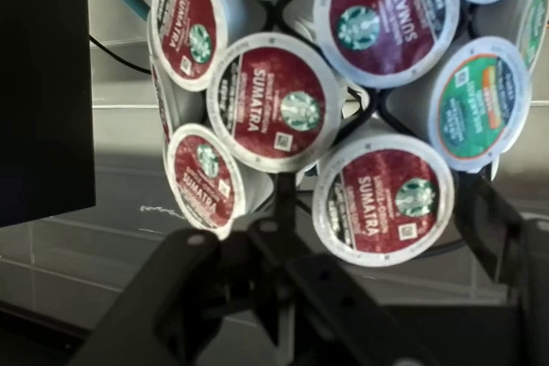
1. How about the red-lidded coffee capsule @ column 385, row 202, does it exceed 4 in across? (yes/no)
No
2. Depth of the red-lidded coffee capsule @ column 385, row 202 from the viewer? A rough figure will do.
0.16 m
